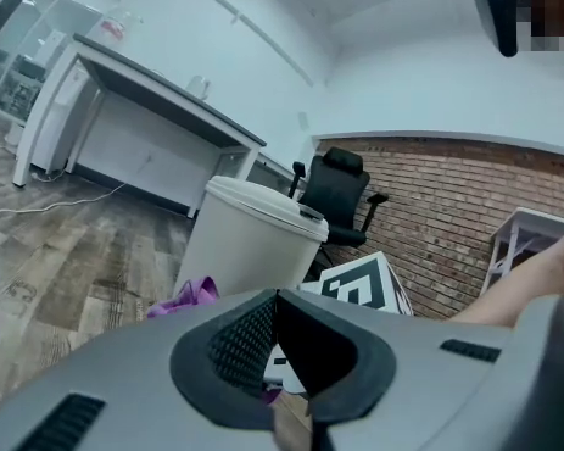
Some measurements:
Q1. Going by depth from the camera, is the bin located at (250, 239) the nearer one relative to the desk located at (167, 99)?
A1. yes

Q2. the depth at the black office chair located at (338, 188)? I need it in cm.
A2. 145.9 centimeters

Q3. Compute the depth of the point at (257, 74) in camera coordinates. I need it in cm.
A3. 154.8 centimeters

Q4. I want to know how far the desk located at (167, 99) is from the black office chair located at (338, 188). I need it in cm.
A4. 132.1 centimeters

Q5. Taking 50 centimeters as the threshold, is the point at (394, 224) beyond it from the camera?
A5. yes

